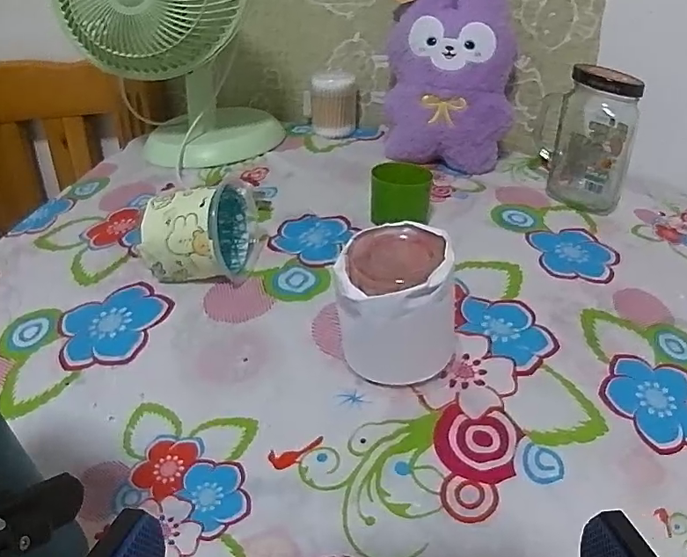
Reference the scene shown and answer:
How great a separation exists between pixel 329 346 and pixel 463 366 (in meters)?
0.083

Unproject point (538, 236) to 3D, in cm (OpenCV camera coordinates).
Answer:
(17.1, -4.1, 45.8)

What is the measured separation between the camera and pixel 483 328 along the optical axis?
34.6 cm

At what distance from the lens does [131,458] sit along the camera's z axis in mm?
262

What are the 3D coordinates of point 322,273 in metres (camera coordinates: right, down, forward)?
(-0.016, -0.004, 0.402)

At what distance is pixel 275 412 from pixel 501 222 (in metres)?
0.289

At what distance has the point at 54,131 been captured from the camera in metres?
0.775

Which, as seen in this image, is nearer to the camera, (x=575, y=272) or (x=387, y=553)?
(x=387, y=553)

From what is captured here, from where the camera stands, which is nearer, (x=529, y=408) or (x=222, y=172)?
(x=529, y=408)

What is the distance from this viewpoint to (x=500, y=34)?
521 millimetres

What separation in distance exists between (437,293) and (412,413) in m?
0.069

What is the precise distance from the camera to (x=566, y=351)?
33.1cm

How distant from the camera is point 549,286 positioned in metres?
0.392

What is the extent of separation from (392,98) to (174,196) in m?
0.293

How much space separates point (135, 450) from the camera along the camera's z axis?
266mm

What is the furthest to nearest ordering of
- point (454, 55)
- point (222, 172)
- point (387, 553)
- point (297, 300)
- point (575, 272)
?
point (222, 172) → point (454, 55) → point (575, 272) → point (297, 300) → point (387, 553)

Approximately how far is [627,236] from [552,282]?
0.138 meters

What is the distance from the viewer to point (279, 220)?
47.3 cm

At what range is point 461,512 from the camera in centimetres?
23.5

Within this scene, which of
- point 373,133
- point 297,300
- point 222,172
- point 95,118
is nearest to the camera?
point 297,300

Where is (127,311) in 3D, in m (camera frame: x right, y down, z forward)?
(-0.155, 0.020, 0.368)

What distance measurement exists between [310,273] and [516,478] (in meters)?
0.215

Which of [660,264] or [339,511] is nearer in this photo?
[339,511]
